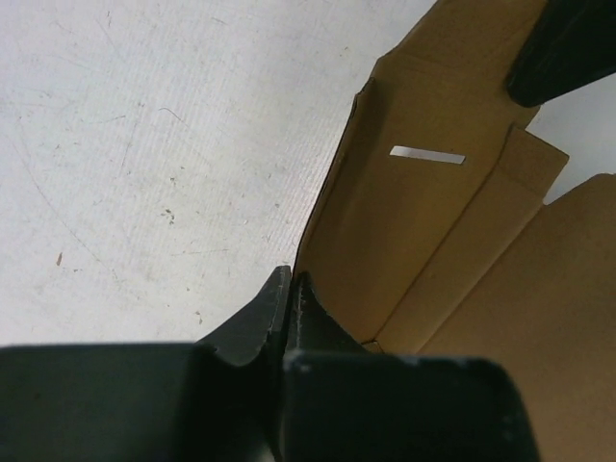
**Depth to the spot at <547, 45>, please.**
12.0 centimetres

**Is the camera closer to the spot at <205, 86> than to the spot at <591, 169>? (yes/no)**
no

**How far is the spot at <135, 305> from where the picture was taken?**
29.6 centimetres

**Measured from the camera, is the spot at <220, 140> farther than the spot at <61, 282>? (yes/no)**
no

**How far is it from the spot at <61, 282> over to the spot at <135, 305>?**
7.1 centimetres

